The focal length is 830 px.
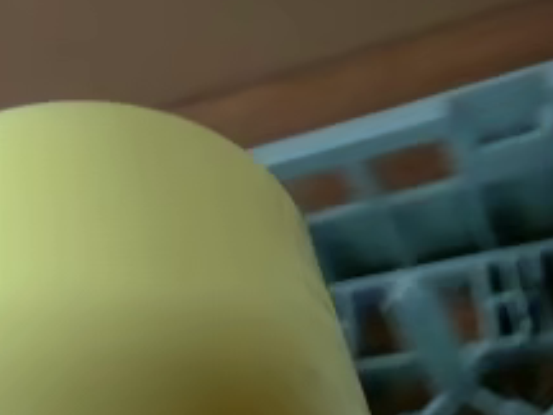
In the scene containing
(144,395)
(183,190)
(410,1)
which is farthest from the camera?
(410,1)

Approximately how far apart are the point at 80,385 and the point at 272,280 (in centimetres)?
2.7

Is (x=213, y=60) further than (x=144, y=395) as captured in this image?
Yes

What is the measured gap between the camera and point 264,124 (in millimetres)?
447

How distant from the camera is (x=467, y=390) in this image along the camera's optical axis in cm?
31.5

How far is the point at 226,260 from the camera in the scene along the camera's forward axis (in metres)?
0.091

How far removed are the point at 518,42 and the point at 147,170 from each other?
348 millimetres

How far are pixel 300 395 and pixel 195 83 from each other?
0.398m

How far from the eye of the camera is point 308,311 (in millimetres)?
96

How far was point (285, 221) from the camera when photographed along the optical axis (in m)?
0.108

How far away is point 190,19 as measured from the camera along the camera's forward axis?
1.410 feet

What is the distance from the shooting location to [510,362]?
1.065ft

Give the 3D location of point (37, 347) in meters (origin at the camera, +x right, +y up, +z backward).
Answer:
(-0.023, -0.013, -0.076)

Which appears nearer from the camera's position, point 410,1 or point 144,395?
point 144,395

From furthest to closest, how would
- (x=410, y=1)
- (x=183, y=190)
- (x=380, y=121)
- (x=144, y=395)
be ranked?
(x=410, y=1) → (x=380, y=121) → (x=183, y=190) → (x=144, y=395)

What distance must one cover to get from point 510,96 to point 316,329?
0.199 metres

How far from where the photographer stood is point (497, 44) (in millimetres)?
419

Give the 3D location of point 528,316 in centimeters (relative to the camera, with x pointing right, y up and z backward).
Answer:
(8.8, -4.0, -32.6)

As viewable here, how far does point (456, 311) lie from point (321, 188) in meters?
0.081

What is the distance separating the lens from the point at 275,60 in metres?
0.456

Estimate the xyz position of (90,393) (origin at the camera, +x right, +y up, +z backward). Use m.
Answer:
(-0.017, -0.017, -0.074)

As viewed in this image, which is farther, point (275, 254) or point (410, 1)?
point (410, 1)
